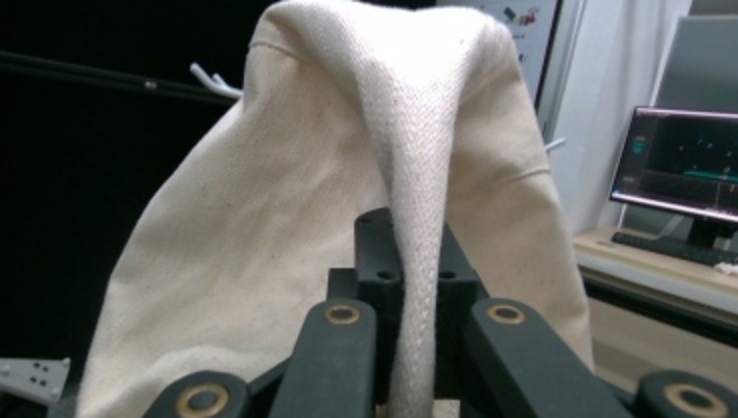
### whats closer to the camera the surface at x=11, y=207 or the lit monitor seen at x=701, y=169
the surface at x=11, y=207

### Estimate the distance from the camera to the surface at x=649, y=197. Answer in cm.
around 161 cm

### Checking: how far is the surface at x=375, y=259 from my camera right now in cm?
around 9 cm

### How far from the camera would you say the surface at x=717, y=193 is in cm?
around 148 cm

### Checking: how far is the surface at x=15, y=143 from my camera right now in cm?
around 90 cm

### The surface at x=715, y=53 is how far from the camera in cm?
around 171 cm

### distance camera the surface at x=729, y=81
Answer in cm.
around 170 cm

